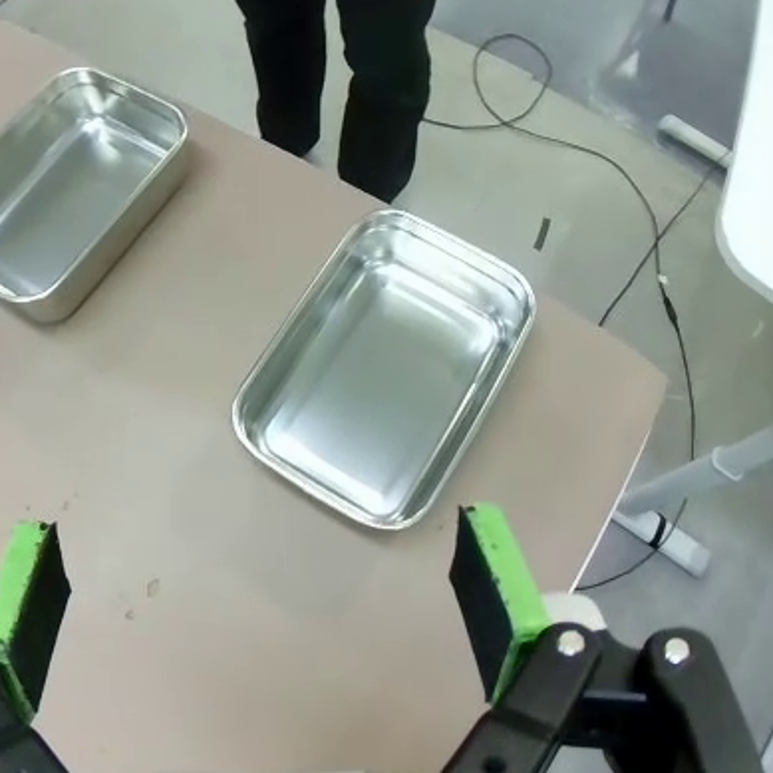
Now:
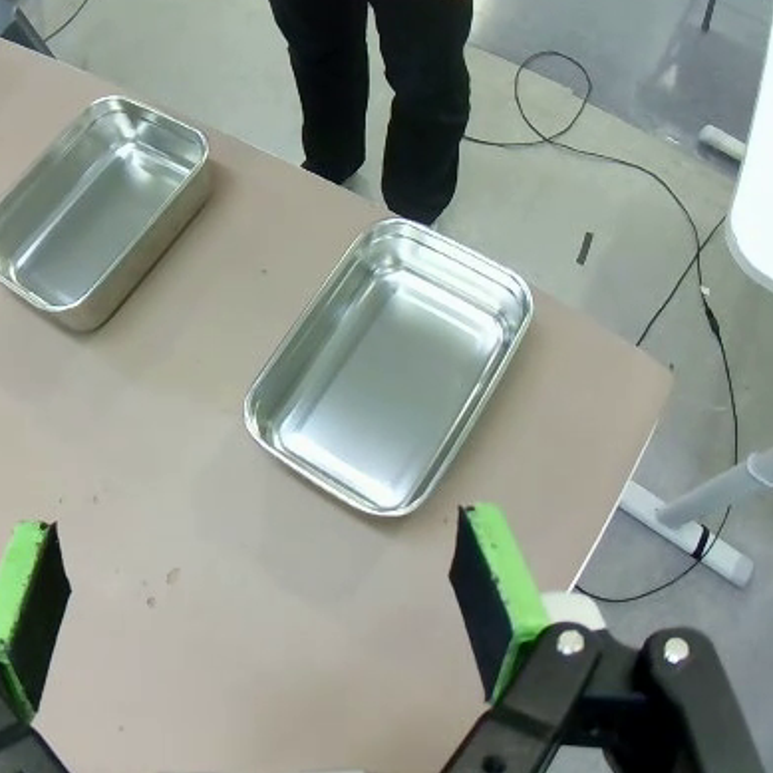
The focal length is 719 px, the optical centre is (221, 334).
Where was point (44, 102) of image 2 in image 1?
[5, 72]
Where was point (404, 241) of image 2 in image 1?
[398, 233]
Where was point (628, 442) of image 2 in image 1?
[624, 446]
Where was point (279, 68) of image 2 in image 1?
[233, 43]
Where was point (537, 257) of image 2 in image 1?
[496, 242]
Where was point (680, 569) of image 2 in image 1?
[637, 558]
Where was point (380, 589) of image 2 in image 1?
[374, 600]
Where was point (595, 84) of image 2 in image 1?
[554, 69]
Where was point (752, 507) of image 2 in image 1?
[709, 498]
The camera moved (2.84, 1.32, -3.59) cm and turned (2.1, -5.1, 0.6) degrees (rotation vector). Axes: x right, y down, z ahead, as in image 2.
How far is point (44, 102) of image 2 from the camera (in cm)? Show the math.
Same point in image 1: (5, 72)
Lens distortion: too large to triangulate
Depth by eye: about 65.9 cm
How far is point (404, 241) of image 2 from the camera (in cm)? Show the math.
Same point in image 1: (398, 233)
Lens distortion: small
Without the rotation = (398, 233) rotated by (-2.1, 5.1, -0.6) degrees = (466, 255)
Parallax in x = 466 - 404 = 62 px
Pixels from centre = 466 - 221 = 245 px
Depth = (focal length * move right - pixels from centre * move ahead) / parallax = (719 * 2.84 - 245 * (-3.59)) / 62 = (2041.96 - (-879.55)) / 62 = 2921.51 / 62 = 47.1 cm
